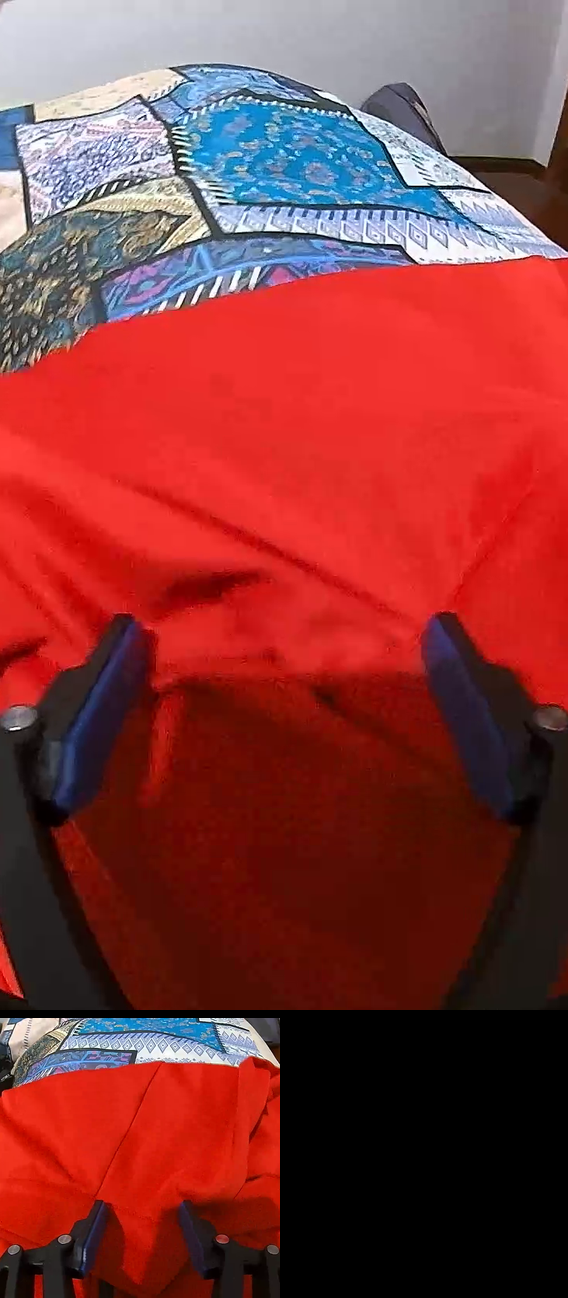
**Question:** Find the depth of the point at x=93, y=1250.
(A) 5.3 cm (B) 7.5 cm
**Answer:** B

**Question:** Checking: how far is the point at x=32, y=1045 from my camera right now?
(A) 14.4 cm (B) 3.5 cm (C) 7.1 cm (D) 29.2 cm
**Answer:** D

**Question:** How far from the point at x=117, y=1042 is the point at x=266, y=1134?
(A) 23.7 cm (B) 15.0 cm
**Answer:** A

